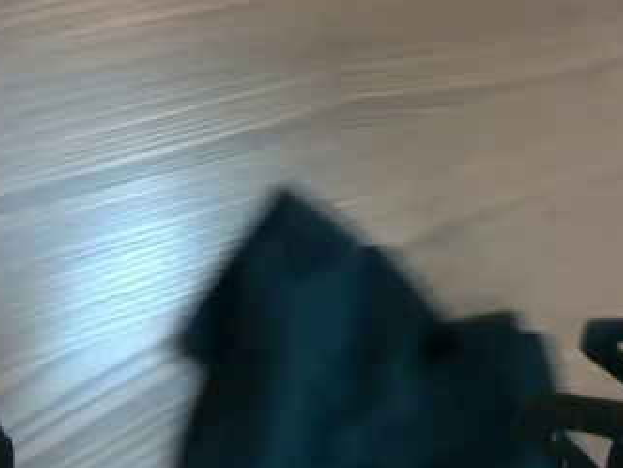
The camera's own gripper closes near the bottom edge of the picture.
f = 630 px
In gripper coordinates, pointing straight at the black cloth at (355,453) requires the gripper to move down.
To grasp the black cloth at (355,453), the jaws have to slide right.
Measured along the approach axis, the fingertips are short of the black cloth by 21.2 cm.
